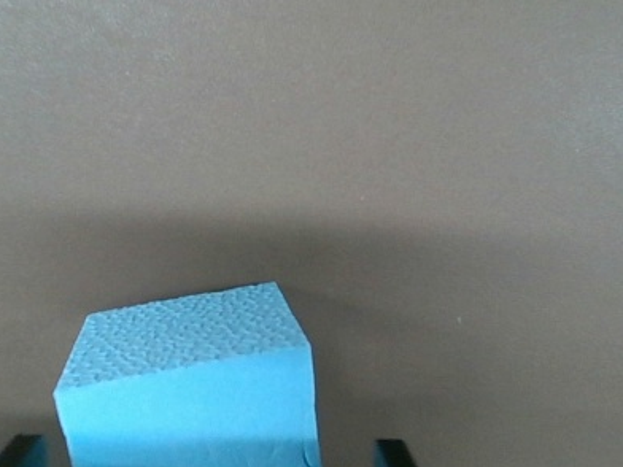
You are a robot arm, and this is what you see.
From this vantage point, how far off is the blue block at (196, 455)? Answer in meters.
about 0.138 m
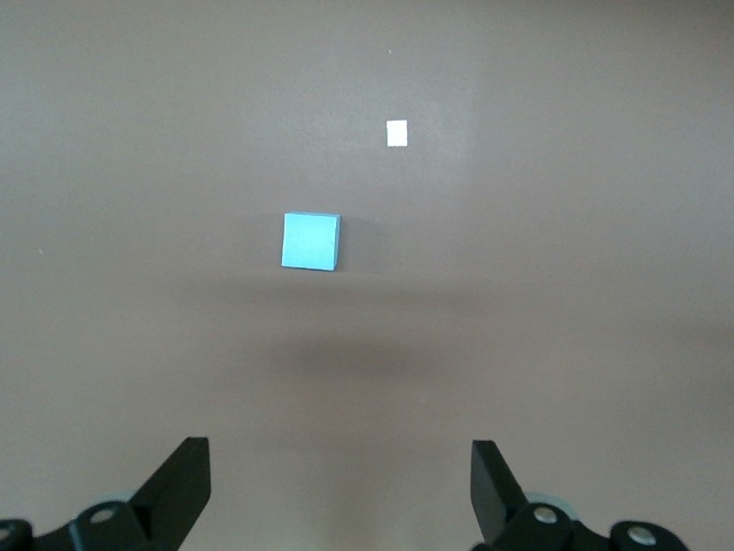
From this vantage point, how far off is pixel (621, 361)? Answer in meters.
about 0.597 m
